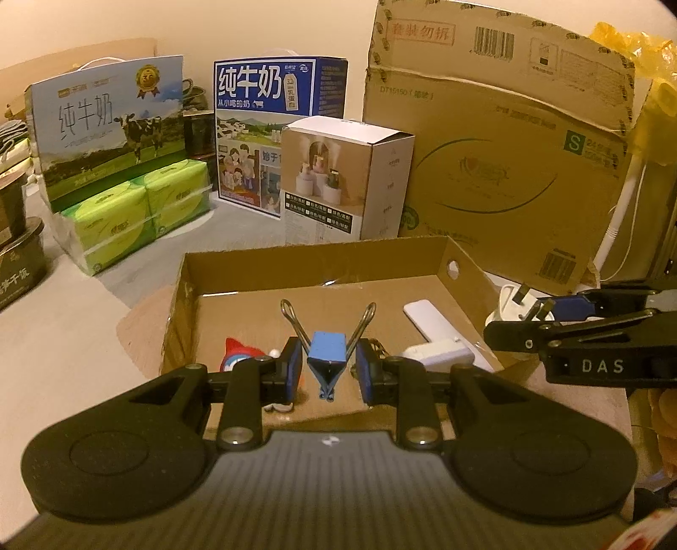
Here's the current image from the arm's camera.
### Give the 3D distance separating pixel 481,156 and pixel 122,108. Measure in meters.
About 0.527 meters.

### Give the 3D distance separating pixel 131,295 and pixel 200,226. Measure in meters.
About 0.188 meters.

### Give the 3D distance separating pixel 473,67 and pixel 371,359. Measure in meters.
About 0.400 meters.

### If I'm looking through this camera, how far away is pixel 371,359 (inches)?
It's roughly 4.4 inches from the lens.

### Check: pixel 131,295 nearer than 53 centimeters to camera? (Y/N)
Y

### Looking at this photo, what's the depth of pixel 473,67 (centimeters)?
I'd estimate 32.0 centimeters.

